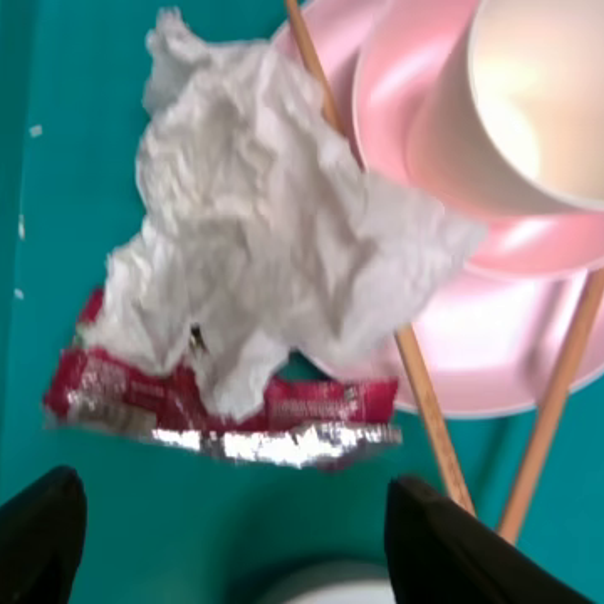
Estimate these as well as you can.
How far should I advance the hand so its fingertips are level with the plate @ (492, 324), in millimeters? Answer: approximately 132 millimeters
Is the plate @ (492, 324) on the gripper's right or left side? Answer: right
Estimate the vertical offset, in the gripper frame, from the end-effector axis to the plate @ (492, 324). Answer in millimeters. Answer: 37 millimeters down
